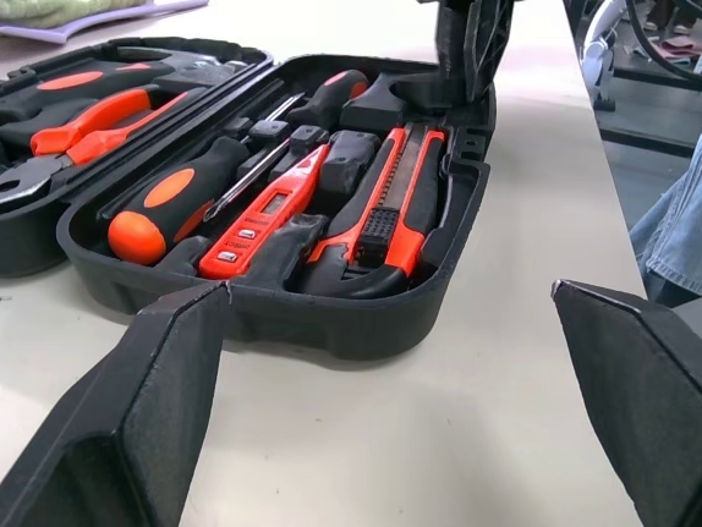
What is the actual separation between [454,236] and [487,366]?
4.7 cm

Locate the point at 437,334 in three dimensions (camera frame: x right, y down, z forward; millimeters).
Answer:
(31, 26, 175)

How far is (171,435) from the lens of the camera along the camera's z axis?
0.069 meters

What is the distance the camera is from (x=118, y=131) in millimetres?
233

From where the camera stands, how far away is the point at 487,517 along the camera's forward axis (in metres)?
0.120

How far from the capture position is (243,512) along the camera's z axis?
4.67 inches

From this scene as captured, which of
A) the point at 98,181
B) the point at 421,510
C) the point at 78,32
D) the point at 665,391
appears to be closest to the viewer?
the point at 665,391

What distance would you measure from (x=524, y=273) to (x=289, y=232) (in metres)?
0.100

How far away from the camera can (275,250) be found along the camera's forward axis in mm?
168

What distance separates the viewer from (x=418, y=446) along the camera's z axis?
13.6 centimetres

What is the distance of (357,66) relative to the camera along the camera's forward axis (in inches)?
12.96

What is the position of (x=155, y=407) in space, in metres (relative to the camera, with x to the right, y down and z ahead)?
(-0.027, 0.020, 0.065)

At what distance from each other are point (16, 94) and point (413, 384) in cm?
27.9

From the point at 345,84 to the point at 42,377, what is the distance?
8.82 inches

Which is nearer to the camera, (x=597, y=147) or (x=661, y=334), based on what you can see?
(x=661, y=334)

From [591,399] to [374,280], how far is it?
0.266 feet

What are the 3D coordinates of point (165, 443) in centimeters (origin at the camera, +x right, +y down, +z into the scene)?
(-2.6, 2.5, 6.7)

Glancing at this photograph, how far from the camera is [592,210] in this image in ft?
0.792

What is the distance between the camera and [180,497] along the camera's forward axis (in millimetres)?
72

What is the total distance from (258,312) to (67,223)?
0.260 ft

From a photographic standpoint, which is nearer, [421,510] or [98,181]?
[421,510]

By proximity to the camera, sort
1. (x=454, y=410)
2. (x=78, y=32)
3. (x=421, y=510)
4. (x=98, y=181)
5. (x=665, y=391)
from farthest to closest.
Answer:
(x=78, y=32)
(x=98, y=181)
(x=454, y=410)
(x=421, y=510)
(x=665, y=391)
